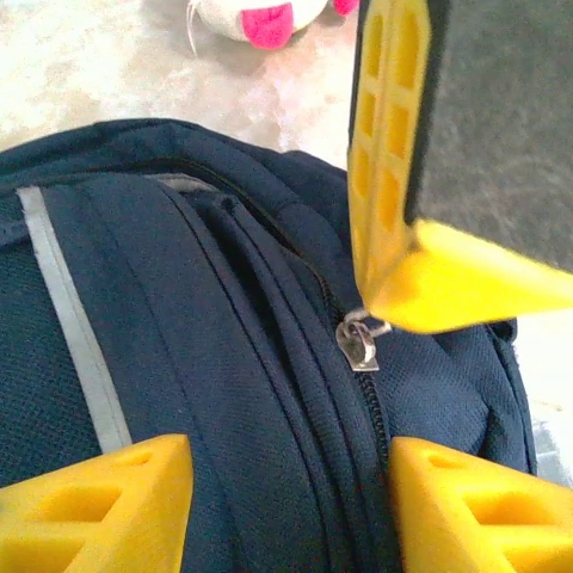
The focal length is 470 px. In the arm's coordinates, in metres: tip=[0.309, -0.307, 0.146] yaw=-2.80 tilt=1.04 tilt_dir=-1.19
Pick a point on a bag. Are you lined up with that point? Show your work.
Bag: at (177, 303)
Where the gripper would land if it went straight down: (310, 533)
Offset right in the image: about -0.039 m
Offset up in the image: about 0.058 m
Image right, in the arm's axes = (cos(yaw), sin(yaw)) = (cos(-2.80), sin(-2.80)) = (-0.942, -0.335)
Image up, in the arm's axes = (-sin(yaw), cos(yaw)) = (0.335, -0.942)
Move = offset right * image right + offset up * image up = -0.039 * (-0.942, -0.335) + 0.058 * (0.335, -0.942) = (0.056, -0.042) m
New position = tip + move = (0.309, -0.307) + (0.056, -0.042) = (0.365, -0.349) m
Length of the move = sqrt(0.056^2 + (-0.042)^2) = 0.070 m
Lined up (within 0.02 m)? 0.070 >= 0.02, so no
